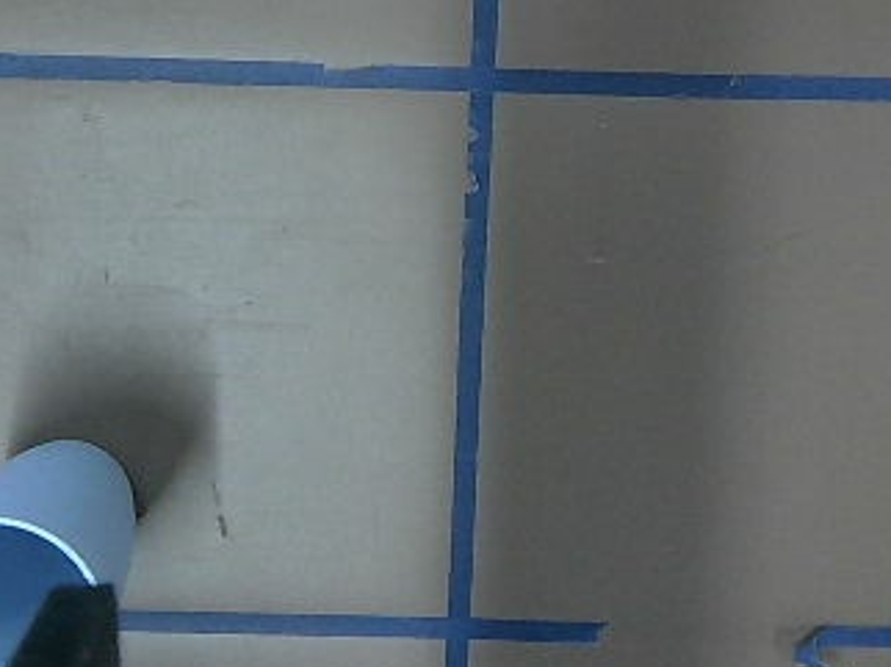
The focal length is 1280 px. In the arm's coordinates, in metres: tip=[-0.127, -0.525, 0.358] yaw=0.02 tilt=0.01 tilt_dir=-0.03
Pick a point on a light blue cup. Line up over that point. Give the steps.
Light blue cup: pixel (45, 524)
Going straight down, the gripper lands at: (431, 195)
Error right in the image ≈ -0.141 m
Error up in the image ≈ -0.101 m
Image right, in the arm's axes = (cos(yaw), sin(yaw)) = (cos(0.02), sin(0.02)) = (1.000, 0.020)
Image up, in the arm's axes = (-sin(yaw), cos(yaw)) = (-0.020, 1.000)
Move = error right · image right + error up · image up = -0.141 · (1.000, 0.020) + (-0.101) · (-0.020, 1.000) = (-0.139, -0.104) m
New position = tip + move = (-0.127, -0.525) + (-0.139, -0.104) = (-0.266, -0.629) m
Distance to move = √((-0.139)² + (-0.104)²) = 0.174 m
Lined up to begin with (within 0.02 m)? 0.174 ≥ 0.02, so no
